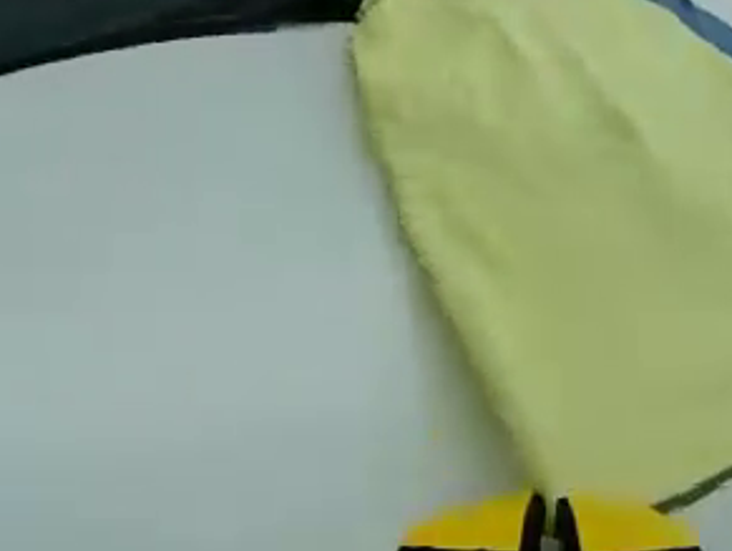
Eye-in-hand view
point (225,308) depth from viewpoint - 0.16 m
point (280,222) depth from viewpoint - 0.18 m
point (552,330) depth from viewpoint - 0.17 m
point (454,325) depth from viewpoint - 0.17 m
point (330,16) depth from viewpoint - 0.25 m
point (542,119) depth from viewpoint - 0.23 m
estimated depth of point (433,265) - 0.17 m
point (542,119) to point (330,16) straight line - 0.12 m
